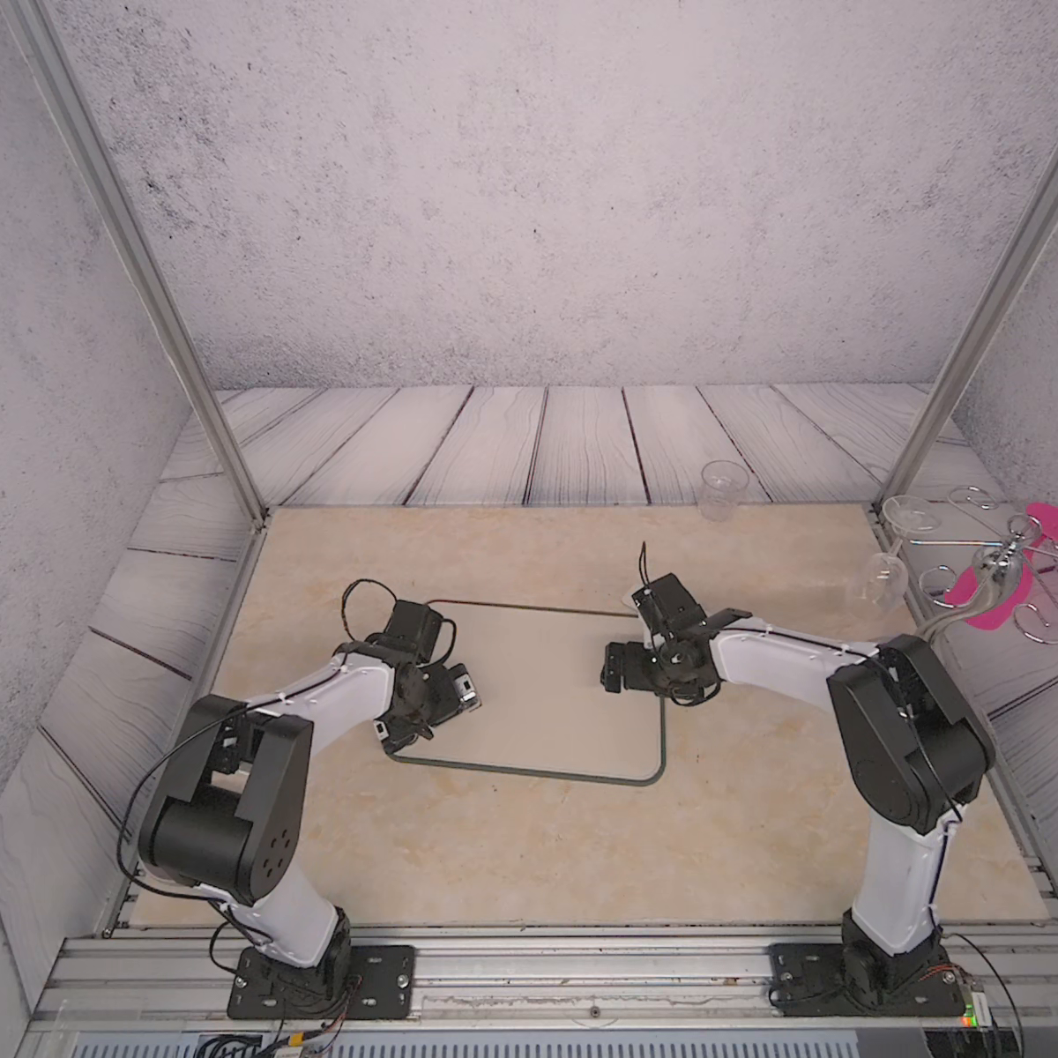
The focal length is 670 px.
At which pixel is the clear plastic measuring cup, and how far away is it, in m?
(724, 480), 1.221 m
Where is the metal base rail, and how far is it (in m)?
(1019, 975), 0.757 m
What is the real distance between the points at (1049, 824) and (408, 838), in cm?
85.0
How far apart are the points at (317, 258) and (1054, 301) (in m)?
0.988
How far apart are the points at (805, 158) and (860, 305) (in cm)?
23.7
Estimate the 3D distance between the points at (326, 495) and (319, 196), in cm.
54.4
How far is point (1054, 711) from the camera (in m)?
0.882
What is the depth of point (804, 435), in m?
1.155
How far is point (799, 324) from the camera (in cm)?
100.3
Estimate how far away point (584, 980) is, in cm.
76.1
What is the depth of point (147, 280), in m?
0.917
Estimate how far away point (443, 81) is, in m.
0.771
